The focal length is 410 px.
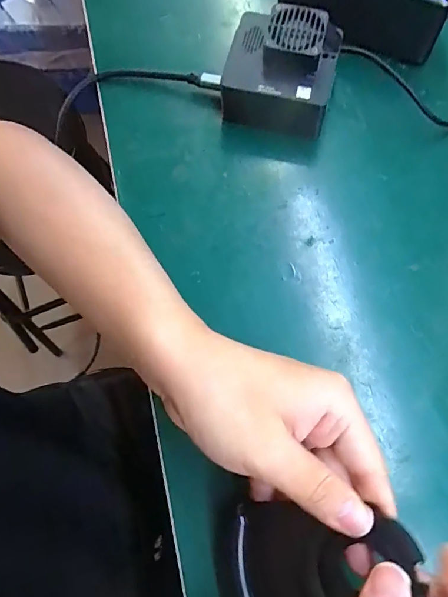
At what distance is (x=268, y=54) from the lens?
30.5 centimetres

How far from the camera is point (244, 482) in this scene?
0.747ft

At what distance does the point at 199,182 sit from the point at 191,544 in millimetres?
247

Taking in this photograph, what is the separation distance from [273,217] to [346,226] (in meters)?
0.053

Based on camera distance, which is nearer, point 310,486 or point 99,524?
point 310,486

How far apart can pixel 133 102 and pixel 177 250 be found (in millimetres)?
137

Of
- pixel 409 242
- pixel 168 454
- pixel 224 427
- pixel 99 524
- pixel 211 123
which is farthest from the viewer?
pixel 99 524

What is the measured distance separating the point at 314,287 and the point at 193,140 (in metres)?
0.150

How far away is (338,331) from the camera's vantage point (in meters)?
0.269

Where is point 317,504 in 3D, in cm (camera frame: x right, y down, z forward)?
(4.1, 9.1, 17.0)

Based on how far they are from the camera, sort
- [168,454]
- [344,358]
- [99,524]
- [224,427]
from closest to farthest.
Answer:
[224,427], [168,454], [344,358], [99,524]

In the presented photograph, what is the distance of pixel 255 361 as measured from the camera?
0.188 m

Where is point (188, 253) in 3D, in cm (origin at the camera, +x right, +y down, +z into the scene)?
(-2.4, -3.1, 29.4)

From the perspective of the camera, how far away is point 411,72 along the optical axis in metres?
0.341

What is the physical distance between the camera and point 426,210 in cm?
30.0

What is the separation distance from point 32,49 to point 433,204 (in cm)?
138.1

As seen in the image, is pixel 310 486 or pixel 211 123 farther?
pixel 211 123

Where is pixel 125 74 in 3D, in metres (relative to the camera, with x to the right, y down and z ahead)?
(-0.078, -0.179, 0.352)

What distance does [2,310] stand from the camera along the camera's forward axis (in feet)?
2.916

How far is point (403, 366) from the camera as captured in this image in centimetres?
25.8

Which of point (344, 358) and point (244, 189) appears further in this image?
point (244, 189)

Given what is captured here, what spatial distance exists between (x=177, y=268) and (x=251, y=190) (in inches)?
3.25

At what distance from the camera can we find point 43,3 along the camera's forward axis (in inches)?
62.25
